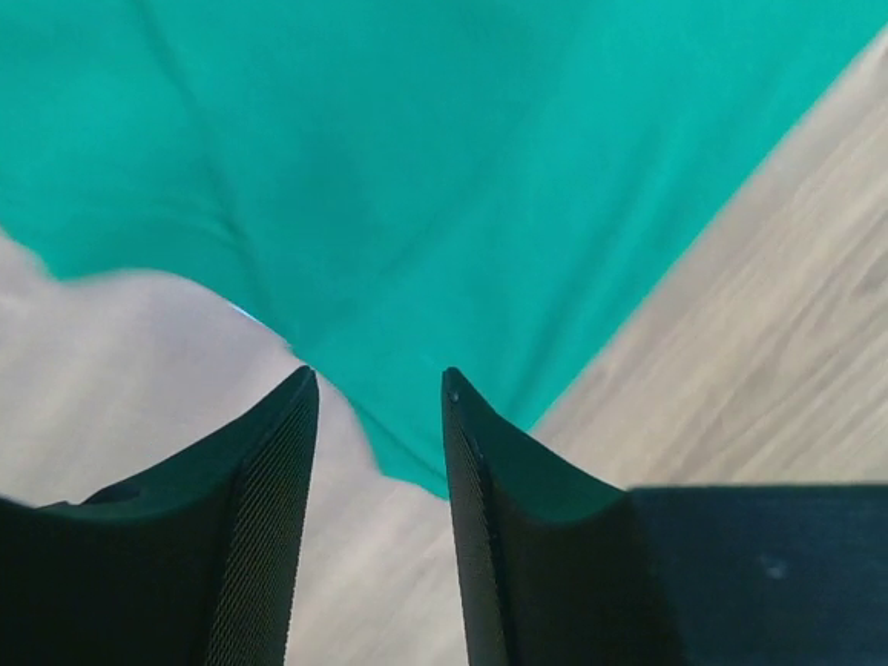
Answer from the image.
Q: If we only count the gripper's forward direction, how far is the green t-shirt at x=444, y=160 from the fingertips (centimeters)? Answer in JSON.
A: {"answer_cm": 9.1}
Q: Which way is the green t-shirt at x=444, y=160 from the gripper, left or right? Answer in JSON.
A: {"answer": "right"}
